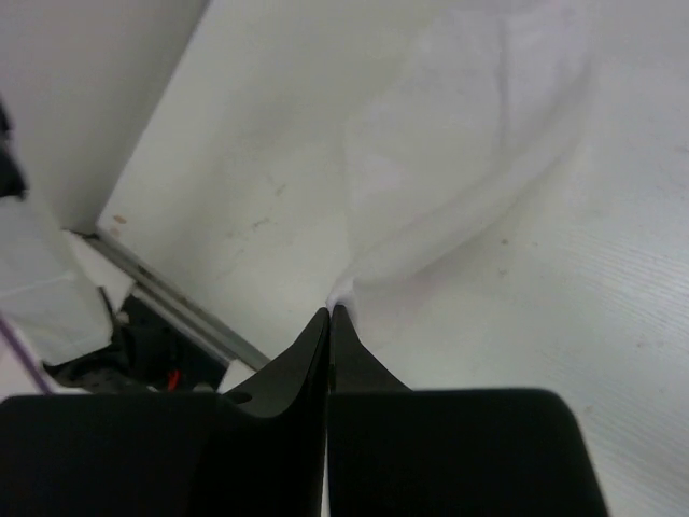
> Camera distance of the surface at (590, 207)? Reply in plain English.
0.339 meters or so.
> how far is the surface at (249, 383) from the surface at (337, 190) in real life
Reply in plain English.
approx 0.378 meters
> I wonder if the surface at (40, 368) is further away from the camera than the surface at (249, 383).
yes
